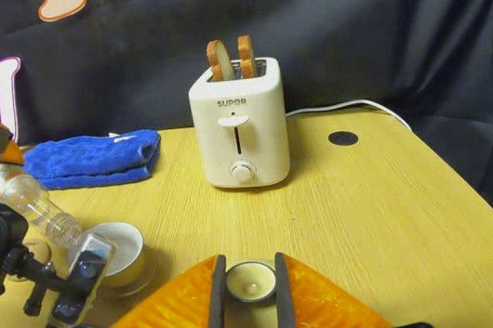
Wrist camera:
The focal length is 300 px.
Operator: The white toaster less wide than 2 in?
Robot: nope
Operator: Which has more distance from the camera: the blue cloth or the white toaster?
Robot: the blue cloth
